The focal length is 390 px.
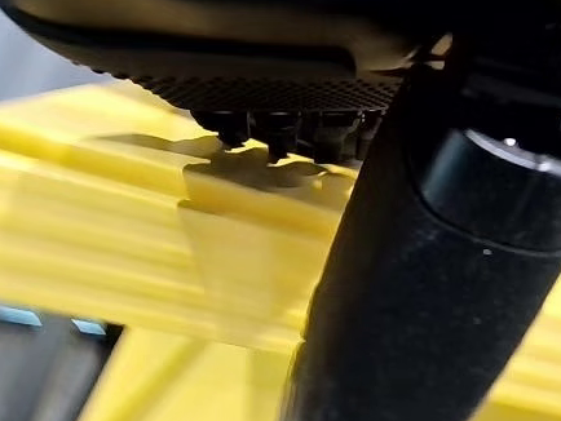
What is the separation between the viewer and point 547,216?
2.06 inches

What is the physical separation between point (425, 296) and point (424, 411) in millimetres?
26

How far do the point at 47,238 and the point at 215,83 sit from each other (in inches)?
3.15

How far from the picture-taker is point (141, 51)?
62 mm

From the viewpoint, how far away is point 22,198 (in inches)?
4.63

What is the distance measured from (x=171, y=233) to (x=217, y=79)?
5.8 cm

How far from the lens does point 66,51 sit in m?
0.061

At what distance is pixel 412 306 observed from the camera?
0.062 m

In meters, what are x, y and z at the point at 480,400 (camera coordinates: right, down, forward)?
(0.037, 0.035, 0.071)

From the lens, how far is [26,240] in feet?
0.399

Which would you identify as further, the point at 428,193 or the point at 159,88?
the point at 159,88

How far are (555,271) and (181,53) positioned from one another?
0.222 feet

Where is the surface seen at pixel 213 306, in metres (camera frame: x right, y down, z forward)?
(-0.021, 0.030, 0.125)

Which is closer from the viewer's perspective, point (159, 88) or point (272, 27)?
point (272, 27)

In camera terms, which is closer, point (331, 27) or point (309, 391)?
point (331, 27)

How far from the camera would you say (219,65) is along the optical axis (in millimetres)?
66

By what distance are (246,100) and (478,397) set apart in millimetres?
73

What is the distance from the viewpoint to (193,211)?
11.6 cm

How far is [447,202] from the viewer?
0.053 metres

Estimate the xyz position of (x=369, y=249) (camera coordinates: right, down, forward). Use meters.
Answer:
(0.015, 0.007, 0.064)

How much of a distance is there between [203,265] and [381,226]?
0.238ft
